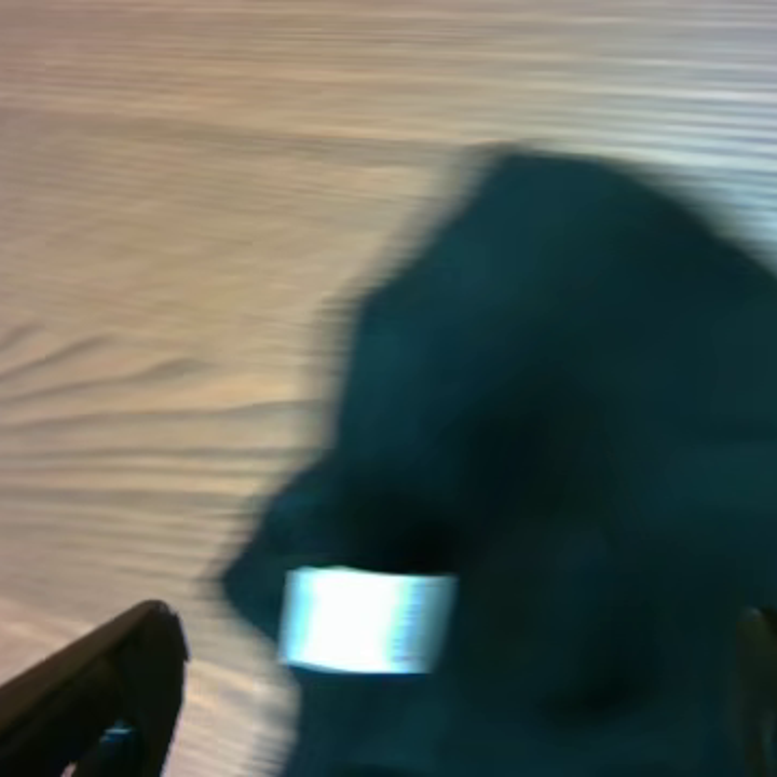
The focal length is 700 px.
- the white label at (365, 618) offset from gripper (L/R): left 3.3 cm
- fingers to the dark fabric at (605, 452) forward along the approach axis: 13.6 cm
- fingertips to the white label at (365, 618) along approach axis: 12.7 cm
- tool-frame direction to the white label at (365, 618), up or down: down
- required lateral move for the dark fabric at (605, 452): right
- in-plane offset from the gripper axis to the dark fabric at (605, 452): right 5.1 cm, down 4.9 cm
